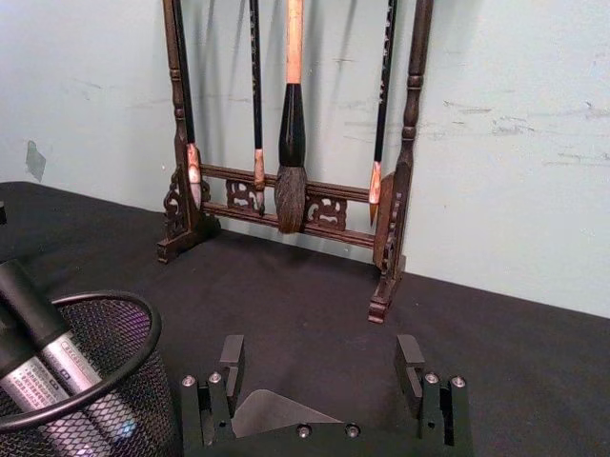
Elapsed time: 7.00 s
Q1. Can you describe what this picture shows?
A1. A dark wooden rack with hanging brushes stands on a black surface against a pale wall, with a black mesh container of markers at the left and a gripper's jaws at the bottom.

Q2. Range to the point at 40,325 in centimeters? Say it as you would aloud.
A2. Eighteen centimetres.

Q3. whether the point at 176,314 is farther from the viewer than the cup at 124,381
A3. Yes.

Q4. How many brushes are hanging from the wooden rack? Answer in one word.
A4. Four

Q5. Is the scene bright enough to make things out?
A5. Yes, it's well lit.

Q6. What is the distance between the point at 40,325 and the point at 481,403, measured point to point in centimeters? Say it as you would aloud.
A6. Twenty-seven centimetres.

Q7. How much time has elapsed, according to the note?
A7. 7.00 s

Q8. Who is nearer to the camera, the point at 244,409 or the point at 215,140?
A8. The point at 244,409.

